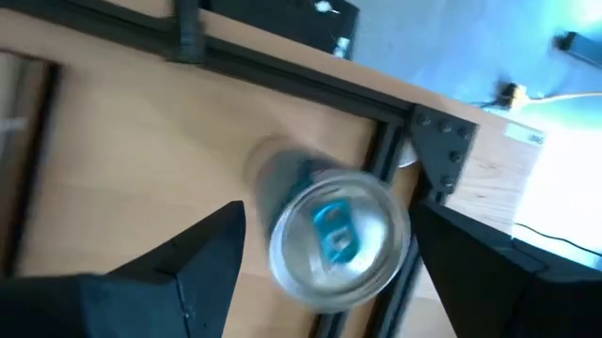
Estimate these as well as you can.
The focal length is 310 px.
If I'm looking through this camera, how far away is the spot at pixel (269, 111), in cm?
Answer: 22.6 cm.
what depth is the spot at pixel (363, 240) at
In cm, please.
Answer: 11.1 cm.
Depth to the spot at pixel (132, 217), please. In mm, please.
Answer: 220 mm.
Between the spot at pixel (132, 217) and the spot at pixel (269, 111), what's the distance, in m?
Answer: 0.126 m.
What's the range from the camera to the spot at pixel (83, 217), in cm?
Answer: 21.2 cm.
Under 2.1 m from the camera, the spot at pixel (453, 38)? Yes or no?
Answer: Yes.
